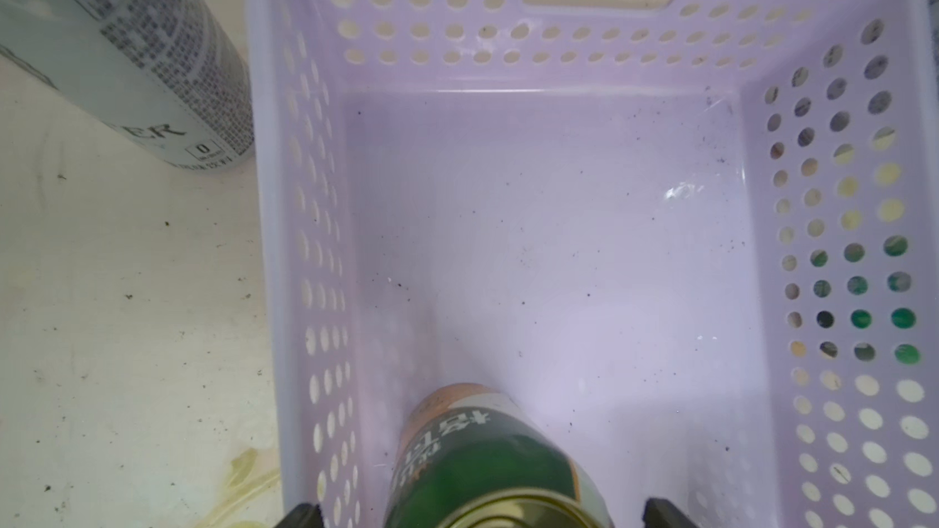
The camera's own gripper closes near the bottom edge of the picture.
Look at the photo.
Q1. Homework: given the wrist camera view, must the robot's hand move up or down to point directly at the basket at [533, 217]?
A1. Up

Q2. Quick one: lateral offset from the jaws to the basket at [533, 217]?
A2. Right by 28 mm

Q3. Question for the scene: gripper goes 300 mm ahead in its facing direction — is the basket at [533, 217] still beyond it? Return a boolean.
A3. False

